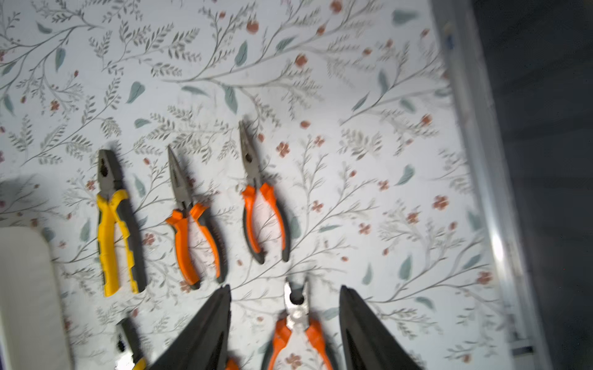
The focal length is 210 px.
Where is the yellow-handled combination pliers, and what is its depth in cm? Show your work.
Location: (114, 204)
Edge pixels: (98, 224), (134, 219)
Size in the image = sqrt((134 - 98)^2 + (224 - 219)^2) = 36 px
Real size: about 4.3 cm
Depth = focal length * real size / size in the image = 210 * 4.3 / 36 = 25.1 cm
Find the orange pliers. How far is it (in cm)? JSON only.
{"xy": [250, 154], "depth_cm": 25.0}
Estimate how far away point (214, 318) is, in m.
0.07
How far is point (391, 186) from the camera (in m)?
0.25
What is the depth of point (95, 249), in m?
0.28
